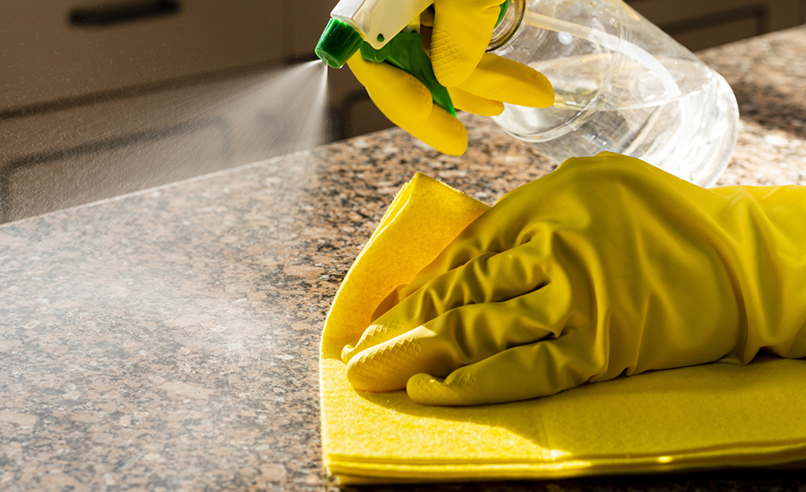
direct distance the spray nozzle located at (337,43)–the green spray trigger located at (411,64) - 6.3 centimetres
farther from viewpoint the spray nozzle located at (337,43) vs the spot at pixel (181,212) - The spot at pixel (181,212)
viewer distance to the green spray trigger - 61.3 centimetres
more distant of the spot at pixel (362,222) / the spot at pixel (639,323) - The spot at pixel (362,222)
3D dist the spot at pixel (250,375) to the spot at pixel (181,212) - 22.1 centimetres
measured depth of the spot at pixel (250,375) - 58.5 centimetres
